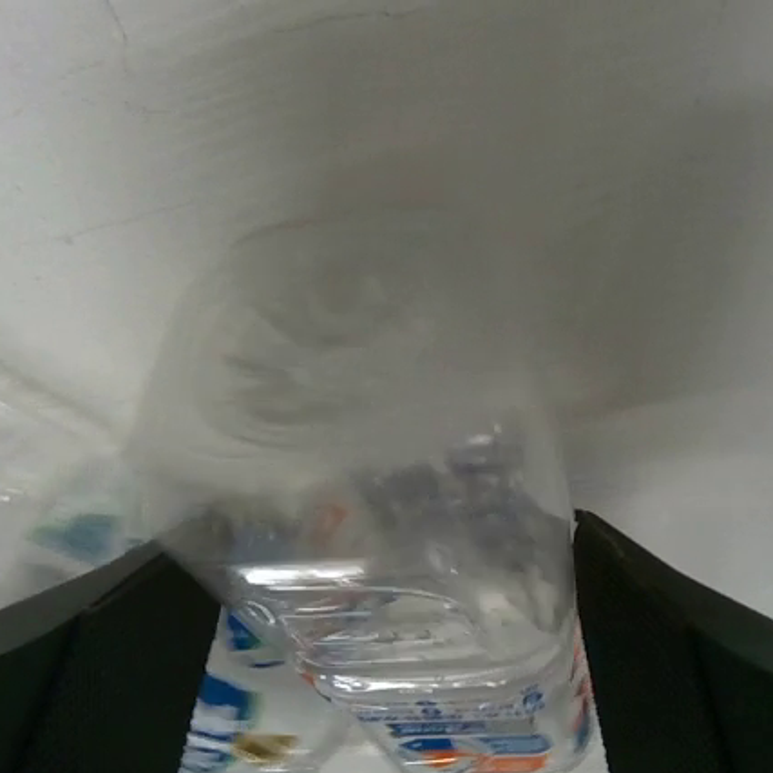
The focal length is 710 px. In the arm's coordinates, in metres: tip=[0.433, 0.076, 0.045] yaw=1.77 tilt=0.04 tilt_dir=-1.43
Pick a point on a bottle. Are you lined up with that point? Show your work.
Bottle: at (343, 406)
Where the gripper would land: (399, 524)
Offset right in the picture ~ -0.012 m
Offset up in the picture ~ 0.024 m
Picture right, in the arm's axes = (cos(yaw), sin(yaw)) = (cos(1.77), sin(1.77)) = (-0.198, 0.980)
Picture up, in the arm's axes = (-sin(yaw), cos(yaw)) = (-0.980, -0.198)
Move = offset right * picture right + offset up * picture up = -0.012 * (-0.198, 0.980) + 0.024 * (-0.980, -0.198) = (-0.021, -0.017) m
New position = tip + move = (0.433, 0.076) + (-0.021, -0.017) = (0.412, 0.059) m
Length of the move = sqrt((-0.021)**2 + (-0.017)**2) = 0.027 m
Lined up (within 0.02 m)? 0.027 >= 0.02, so no
